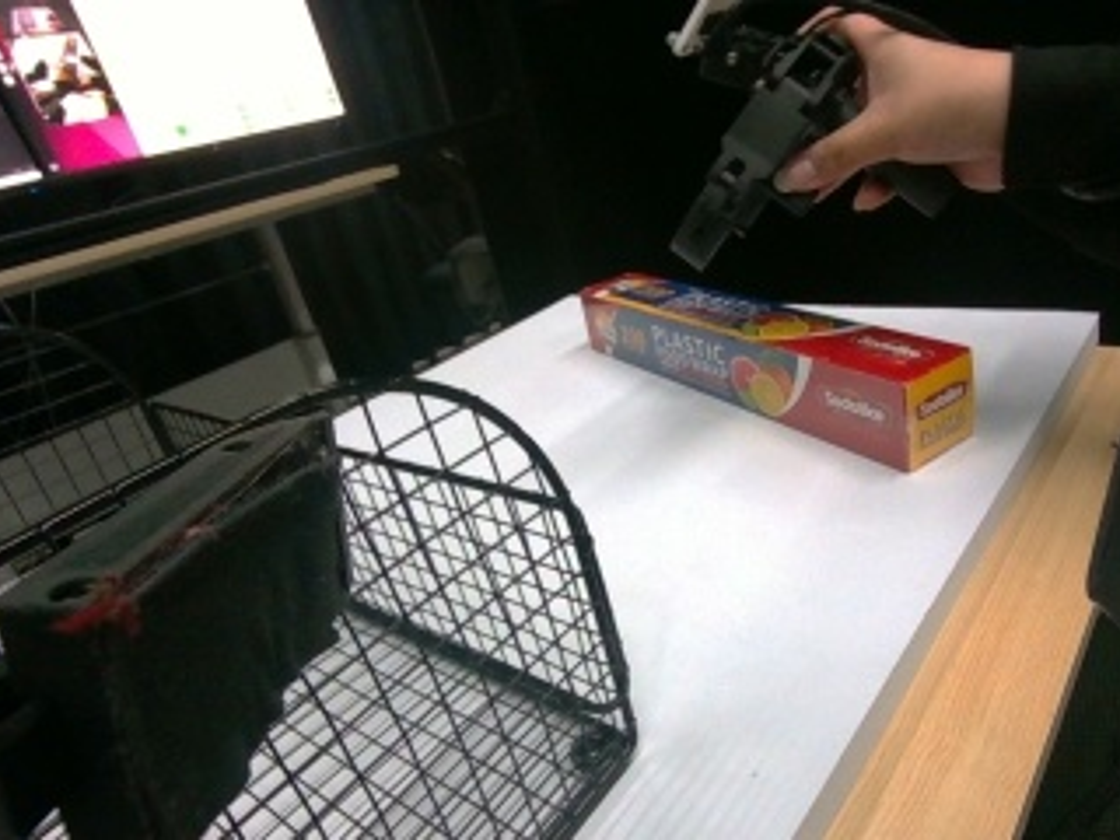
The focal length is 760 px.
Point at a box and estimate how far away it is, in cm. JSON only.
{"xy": [866, 386], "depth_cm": 39.0}
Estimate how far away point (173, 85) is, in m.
1.498
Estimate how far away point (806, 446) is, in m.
0.436
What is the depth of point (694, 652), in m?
0.301
